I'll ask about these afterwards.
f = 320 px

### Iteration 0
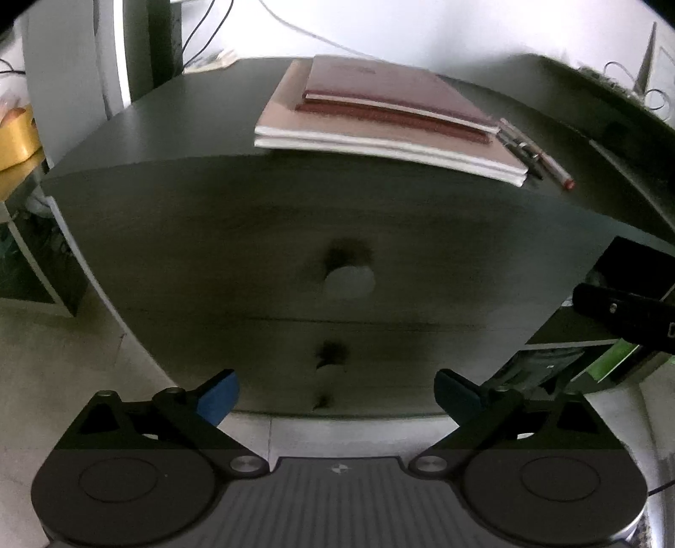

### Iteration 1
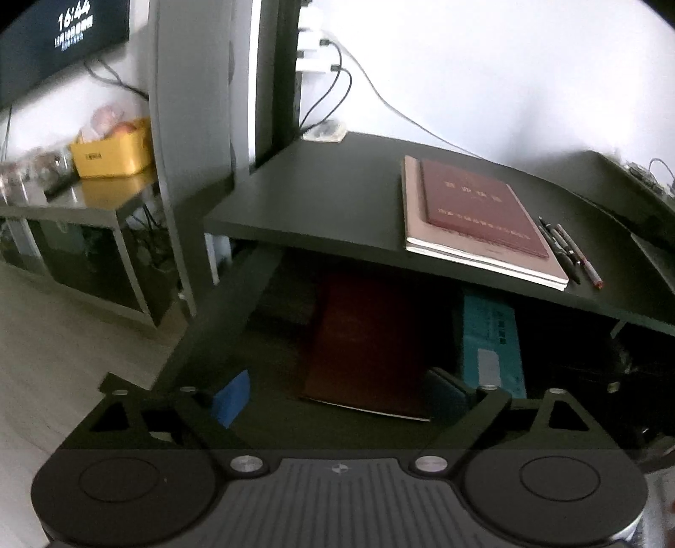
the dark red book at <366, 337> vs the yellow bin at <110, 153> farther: the yellow bin
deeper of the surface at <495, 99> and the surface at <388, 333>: the surface at <495, 99>
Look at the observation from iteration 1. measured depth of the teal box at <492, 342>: 36 centimeters
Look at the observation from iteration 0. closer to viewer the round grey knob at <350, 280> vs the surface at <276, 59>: the round grey knob at <350, 280>
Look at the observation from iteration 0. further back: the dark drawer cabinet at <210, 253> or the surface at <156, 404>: the dark drawer cabinet at <210, 253>
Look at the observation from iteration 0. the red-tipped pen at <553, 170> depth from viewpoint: 24 centimeters
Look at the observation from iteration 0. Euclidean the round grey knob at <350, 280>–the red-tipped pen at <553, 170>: 22 centimeters
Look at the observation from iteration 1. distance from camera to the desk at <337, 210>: 36 centimeters
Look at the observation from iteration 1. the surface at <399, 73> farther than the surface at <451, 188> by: 19 centimeters
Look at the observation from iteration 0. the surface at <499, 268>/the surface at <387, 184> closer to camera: the surface at <387, 184>
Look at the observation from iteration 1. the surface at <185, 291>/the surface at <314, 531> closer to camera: the surface at <314, 531>
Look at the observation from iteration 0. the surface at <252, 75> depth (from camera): 37 centimeters
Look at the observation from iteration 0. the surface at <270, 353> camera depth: 39 centimeters
